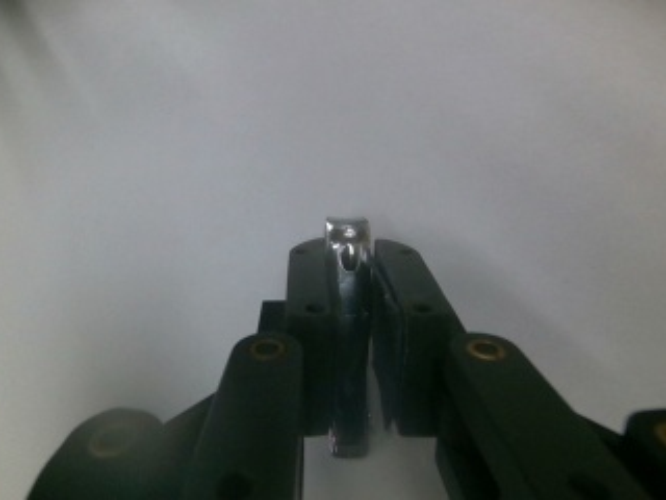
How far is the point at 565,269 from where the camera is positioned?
0.12 meters

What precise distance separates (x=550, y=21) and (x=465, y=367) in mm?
134

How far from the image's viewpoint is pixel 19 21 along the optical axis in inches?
8.49

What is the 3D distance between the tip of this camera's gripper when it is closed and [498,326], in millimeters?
39

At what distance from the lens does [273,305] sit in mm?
91

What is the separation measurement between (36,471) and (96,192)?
3.57 inches

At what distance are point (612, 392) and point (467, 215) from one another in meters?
0.05

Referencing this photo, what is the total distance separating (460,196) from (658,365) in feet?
0.20

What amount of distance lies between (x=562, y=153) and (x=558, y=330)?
0.168ft

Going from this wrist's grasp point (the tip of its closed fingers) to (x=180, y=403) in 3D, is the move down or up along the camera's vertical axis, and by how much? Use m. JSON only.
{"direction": "down", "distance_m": 0.035}

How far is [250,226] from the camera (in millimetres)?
140

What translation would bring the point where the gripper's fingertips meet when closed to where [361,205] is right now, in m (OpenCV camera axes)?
(0.005, -0.020, 0.022)

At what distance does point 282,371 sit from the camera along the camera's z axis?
65 millimetres

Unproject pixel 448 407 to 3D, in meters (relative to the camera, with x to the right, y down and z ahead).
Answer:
(0.019, 0.026, 0.075)

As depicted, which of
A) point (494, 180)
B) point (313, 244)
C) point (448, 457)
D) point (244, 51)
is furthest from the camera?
point (244, 51)

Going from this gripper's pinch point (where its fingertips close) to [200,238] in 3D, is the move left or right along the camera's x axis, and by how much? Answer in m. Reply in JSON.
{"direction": "left", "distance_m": 0.045}

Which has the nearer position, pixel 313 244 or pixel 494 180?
pixel 313 244

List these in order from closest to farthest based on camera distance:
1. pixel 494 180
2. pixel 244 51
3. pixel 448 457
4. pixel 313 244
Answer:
1. pixel 448 457
2. pixel 313 244
3. pixel 494 180
4. pixel 244 51

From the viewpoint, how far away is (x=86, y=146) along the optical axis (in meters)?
0.17

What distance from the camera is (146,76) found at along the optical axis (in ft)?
0.59

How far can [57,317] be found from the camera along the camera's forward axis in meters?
0.14

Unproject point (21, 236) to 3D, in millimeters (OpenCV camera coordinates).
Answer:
(-113, -5, 158)

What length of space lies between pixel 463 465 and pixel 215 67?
16.1cm

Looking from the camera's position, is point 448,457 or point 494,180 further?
point 494,180

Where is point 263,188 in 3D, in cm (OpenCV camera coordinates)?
(-2.3, -2.0, 14.5)

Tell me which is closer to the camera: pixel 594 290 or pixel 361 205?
pixel 594 290

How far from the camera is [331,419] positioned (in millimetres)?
82
